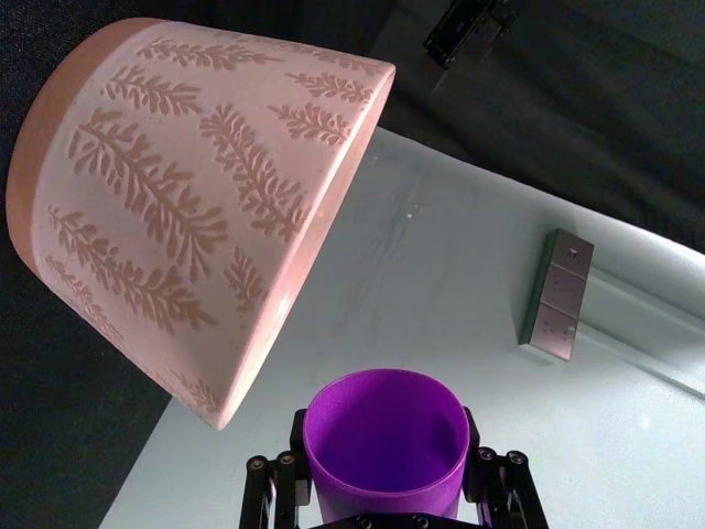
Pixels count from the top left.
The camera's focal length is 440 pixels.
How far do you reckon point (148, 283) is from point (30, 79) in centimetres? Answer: 5.7
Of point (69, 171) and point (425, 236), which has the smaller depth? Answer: point (69, 171)
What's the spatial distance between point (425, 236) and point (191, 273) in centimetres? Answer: 79.1
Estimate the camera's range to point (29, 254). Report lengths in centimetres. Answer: 11.7
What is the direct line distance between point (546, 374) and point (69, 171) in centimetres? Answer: 87.7
